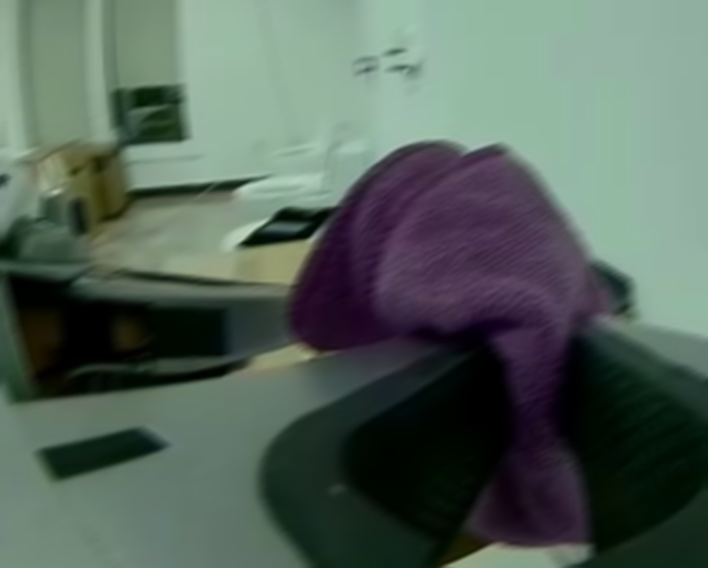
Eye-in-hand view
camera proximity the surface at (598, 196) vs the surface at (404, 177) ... the surface at (404, 177)
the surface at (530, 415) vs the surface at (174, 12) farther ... the surface at (174, 12)
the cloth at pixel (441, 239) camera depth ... 10cm
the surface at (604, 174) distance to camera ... 55cm
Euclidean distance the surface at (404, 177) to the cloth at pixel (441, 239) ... 2cm
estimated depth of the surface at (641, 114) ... 42cm
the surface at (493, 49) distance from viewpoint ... 81cm
